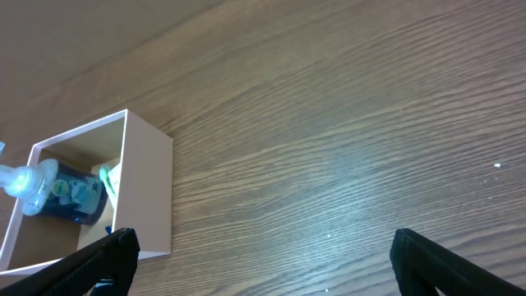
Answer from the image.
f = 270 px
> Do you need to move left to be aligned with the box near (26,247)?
Yes
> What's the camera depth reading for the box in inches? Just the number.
14.4
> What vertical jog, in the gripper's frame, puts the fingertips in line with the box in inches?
down: 8.2
